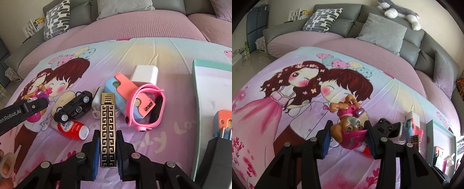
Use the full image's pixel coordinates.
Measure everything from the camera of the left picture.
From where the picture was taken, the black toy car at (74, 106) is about 7 in away.
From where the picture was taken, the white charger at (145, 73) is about 7 in away.
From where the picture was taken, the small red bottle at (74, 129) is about 6 in away.
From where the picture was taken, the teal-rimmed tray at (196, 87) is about 5 in away.
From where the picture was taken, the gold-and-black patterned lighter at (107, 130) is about 4 in away.
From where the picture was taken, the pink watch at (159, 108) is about 6 in away.
